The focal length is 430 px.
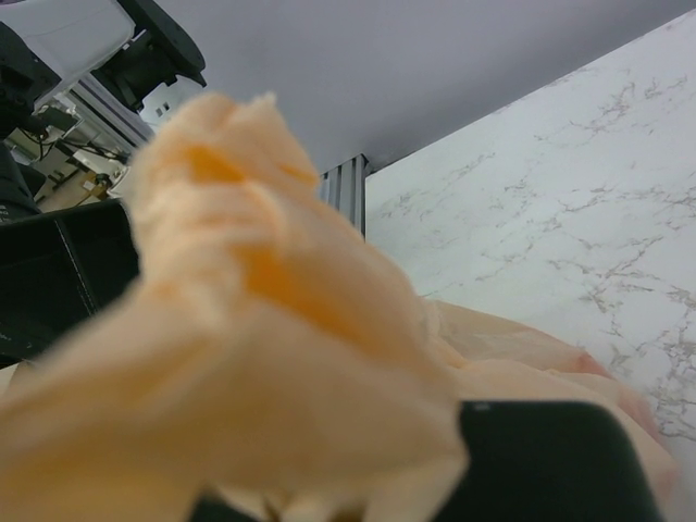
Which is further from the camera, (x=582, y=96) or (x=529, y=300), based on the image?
(x=582, y=96)

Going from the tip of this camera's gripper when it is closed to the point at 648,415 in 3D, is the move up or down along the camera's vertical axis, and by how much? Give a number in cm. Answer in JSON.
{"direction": "down", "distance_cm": 8.7}

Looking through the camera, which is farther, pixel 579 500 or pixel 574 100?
pixel 574 100

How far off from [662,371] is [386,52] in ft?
1.709

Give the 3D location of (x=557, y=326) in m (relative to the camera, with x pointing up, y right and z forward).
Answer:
(-0.057, 0.184, 0.369)

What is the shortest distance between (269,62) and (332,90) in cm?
10.2

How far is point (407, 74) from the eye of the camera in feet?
2.086

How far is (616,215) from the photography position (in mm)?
397

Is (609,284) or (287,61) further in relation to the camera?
(287,61)

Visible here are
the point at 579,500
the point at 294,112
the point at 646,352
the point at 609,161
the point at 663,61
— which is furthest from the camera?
the point at 294,112

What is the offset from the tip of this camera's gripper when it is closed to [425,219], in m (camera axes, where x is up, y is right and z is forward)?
(0.076, 0.104, 0.399)

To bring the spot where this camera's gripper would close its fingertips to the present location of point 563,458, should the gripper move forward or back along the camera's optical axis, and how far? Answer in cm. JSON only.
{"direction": "back", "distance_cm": 11.7}

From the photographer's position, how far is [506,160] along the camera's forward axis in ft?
1.724

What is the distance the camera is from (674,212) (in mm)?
367

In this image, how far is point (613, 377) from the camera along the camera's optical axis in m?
0.319

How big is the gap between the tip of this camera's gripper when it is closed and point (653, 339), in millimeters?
294

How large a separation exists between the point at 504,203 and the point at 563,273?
0.403ft

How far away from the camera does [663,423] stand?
11.33 inches

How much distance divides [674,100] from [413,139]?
0.363 m

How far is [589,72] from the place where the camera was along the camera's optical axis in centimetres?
53.0

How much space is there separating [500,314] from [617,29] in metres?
0.460

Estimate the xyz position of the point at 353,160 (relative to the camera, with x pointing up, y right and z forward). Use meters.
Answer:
(0.177, 0.014, 0.741)

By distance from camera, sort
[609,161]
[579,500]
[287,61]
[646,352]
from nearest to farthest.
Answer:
[579,500] < [646,352] < [609,161] < [287,61]

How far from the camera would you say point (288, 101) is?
0.674 metres

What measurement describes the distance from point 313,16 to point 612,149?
16.36 inches

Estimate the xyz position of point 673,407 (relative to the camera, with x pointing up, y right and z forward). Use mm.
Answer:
(-100, 226, 290)

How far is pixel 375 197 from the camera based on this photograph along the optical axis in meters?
0.642
